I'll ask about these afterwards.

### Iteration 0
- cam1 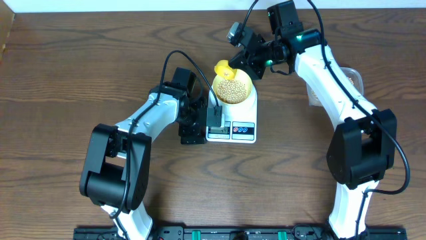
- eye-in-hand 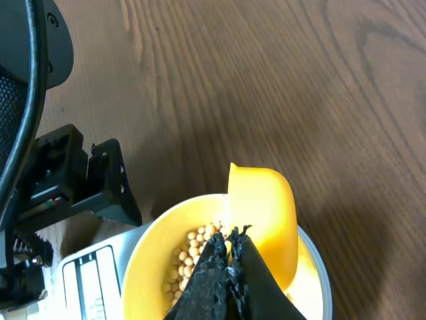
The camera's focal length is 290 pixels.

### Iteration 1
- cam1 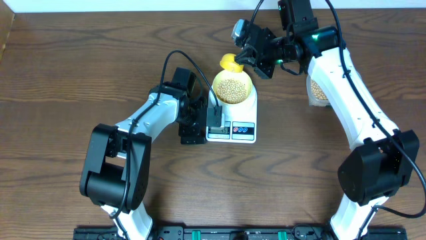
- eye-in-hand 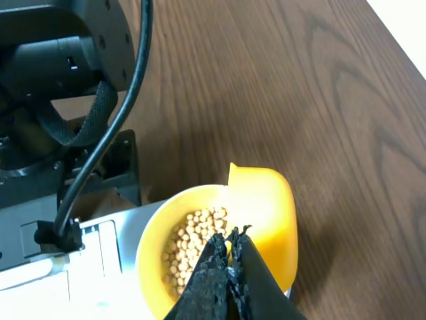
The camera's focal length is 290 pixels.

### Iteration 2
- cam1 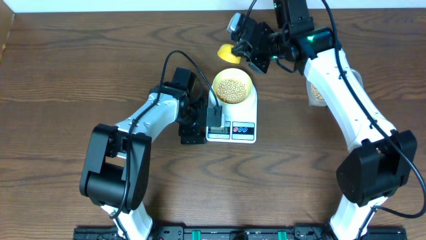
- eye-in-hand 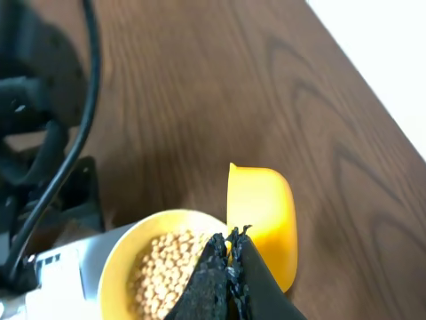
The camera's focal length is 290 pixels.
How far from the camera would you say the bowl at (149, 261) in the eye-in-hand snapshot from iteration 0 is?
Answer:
19.8 centimeters
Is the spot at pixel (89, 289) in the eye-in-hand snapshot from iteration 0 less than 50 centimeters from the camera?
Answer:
yes
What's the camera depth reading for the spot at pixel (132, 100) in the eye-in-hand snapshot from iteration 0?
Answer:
33.9 centimeters
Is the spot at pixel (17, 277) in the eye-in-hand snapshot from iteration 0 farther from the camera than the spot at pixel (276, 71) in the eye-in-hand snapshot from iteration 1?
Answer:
no
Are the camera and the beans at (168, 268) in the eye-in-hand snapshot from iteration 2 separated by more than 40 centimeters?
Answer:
no
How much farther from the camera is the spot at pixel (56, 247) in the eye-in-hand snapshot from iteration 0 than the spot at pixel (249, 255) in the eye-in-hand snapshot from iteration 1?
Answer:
21.1 centimeters
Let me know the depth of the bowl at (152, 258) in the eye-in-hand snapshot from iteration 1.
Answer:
24.2 centimeters
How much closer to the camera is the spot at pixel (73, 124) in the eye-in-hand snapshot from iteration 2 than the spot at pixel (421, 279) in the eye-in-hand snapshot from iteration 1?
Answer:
12.3 centimeters
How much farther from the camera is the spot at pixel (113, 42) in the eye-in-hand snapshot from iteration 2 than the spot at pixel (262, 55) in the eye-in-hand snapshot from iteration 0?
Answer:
10.0 centimeters
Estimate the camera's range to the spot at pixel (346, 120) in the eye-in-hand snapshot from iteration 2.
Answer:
38.9 centimeters
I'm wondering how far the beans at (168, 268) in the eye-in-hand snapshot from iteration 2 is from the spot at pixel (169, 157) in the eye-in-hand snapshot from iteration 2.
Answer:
14.0 centimeters
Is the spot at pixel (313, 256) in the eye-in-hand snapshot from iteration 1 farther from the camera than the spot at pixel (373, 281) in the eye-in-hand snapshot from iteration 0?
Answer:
yes
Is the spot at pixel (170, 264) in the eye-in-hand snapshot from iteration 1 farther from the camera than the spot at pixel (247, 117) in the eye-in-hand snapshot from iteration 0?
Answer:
no
